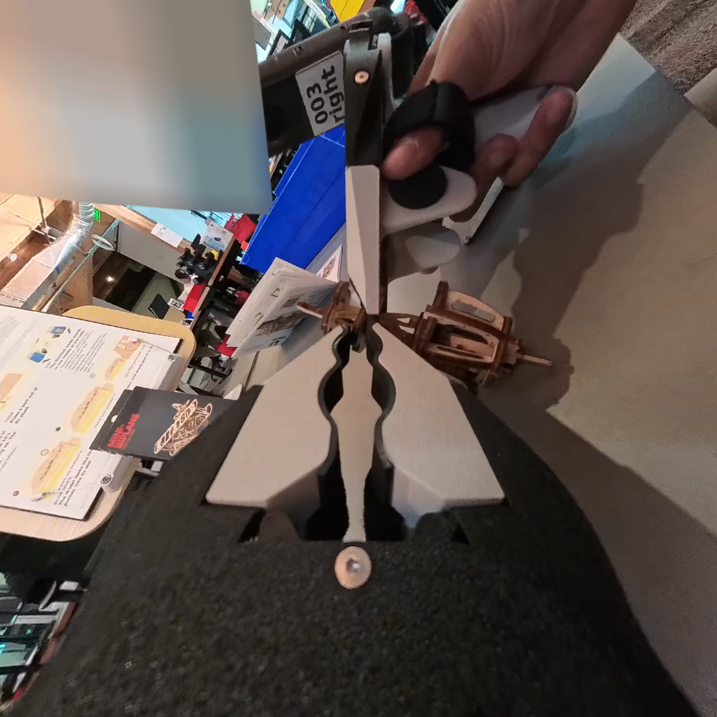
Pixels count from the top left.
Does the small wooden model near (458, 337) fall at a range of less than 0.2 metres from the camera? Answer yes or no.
yes

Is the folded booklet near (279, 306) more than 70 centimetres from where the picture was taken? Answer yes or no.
no

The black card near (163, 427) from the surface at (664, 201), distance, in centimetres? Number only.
51.4

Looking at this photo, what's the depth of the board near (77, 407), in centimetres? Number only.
45.4

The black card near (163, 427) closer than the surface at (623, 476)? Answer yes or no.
no

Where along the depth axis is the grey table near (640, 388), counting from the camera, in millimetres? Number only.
104

